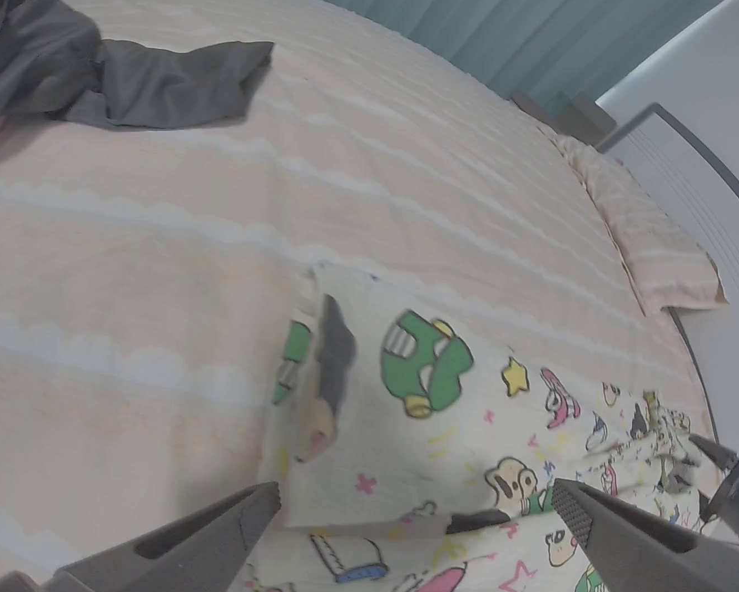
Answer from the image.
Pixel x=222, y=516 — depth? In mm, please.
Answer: 60 mm
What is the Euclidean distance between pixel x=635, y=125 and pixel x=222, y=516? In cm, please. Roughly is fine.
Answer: 160 cm
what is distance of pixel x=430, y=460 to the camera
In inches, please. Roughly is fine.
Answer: 4 in
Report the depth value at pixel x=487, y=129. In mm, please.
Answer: 487 mm
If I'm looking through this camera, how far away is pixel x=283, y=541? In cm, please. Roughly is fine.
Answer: 8 cm
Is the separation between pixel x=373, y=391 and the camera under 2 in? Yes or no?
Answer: no
